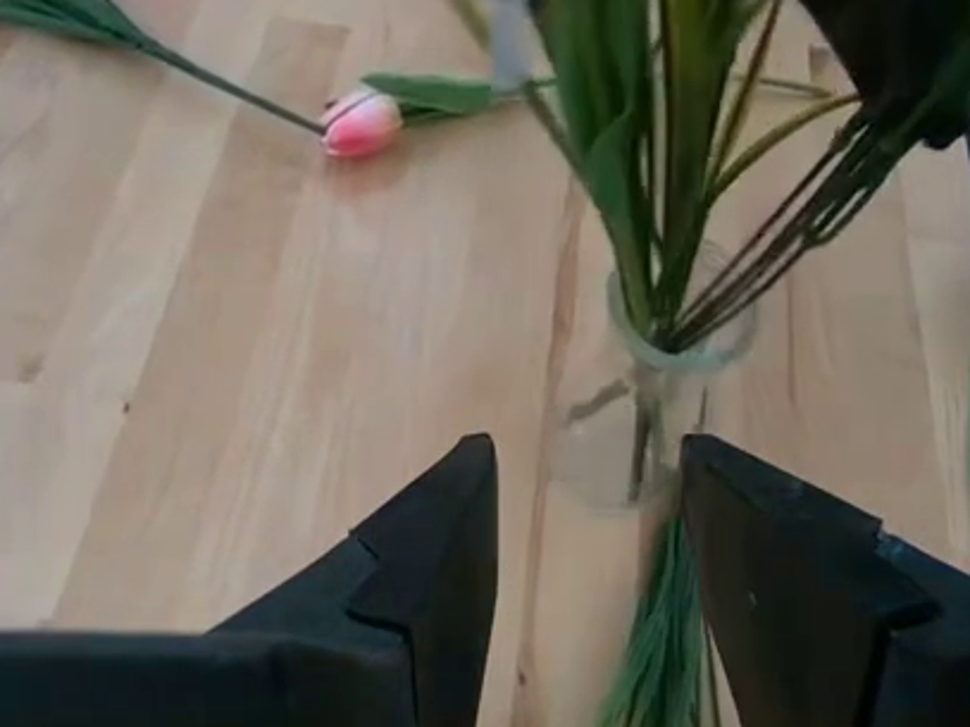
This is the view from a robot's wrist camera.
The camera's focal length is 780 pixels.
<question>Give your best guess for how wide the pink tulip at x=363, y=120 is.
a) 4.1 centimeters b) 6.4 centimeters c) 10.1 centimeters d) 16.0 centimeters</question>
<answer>a)</answer>
